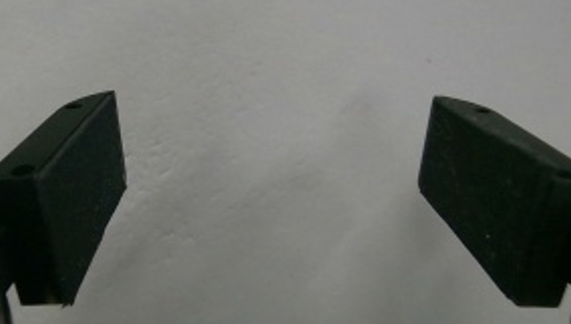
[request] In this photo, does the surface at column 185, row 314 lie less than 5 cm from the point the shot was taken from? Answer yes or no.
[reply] no
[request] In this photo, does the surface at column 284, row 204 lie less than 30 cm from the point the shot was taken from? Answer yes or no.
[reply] yes
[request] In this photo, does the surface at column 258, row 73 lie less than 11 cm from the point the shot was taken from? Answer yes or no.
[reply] no
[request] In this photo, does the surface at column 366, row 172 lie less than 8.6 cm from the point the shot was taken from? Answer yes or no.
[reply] no
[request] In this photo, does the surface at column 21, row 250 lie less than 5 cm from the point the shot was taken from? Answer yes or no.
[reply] no
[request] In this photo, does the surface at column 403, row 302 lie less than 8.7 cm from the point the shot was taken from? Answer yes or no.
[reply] no
